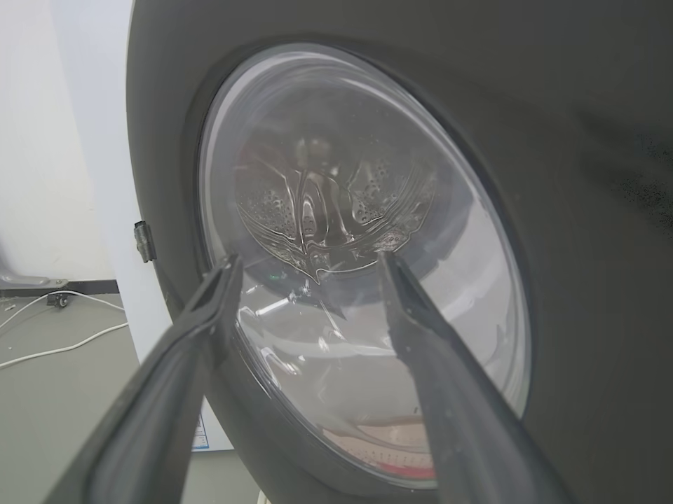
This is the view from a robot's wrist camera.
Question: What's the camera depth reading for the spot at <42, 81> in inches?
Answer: 30.6

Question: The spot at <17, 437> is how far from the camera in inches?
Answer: 25.0

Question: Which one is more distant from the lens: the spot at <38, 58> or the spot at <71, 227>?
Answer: spot at <71, 227>

